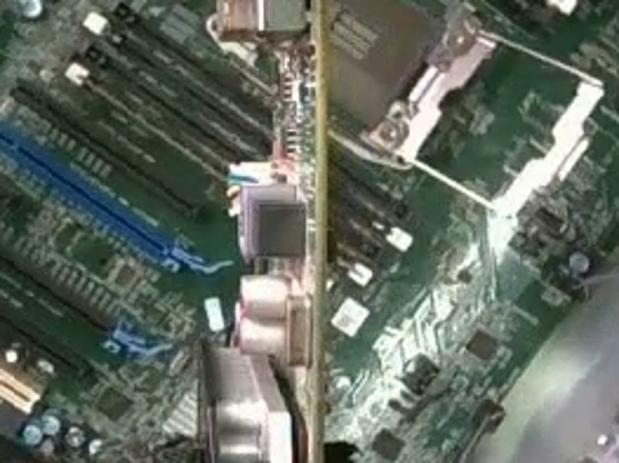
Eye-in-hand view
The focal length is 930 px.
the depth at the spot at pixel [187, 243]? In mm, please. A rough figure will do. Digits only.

378

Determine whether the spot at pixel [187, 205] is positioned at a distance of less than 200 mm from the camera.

No.

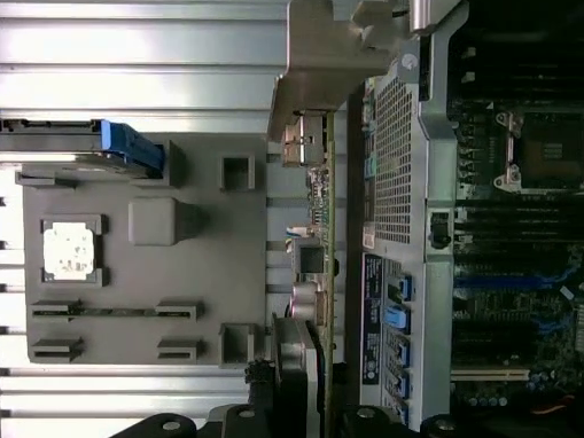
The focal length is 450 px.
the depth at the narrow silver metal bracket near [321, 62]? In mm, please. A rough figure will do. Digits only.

107

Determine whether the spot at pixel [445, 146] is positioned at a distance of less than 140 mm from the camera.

No.

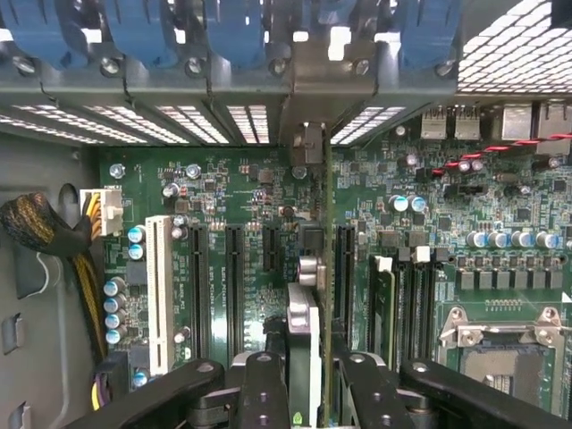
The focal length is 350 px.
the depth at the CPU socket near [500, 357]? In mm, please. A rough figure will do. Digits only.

205

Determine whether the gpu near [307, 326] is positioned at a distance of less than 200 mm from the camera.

Yes.

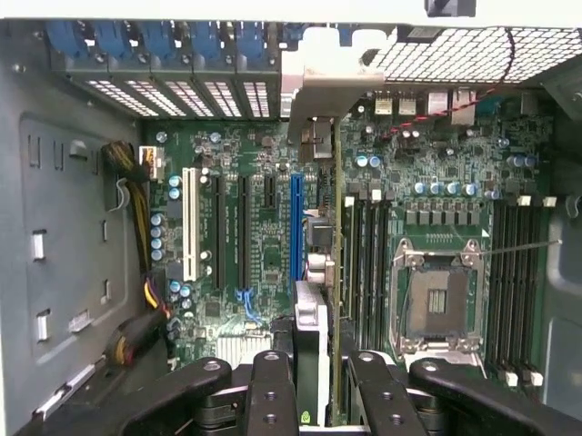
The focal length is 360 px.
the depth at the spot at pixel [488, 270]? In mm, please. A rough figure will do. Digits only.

291

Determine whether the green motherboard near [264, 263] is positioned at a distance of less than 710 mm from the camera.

Yes.

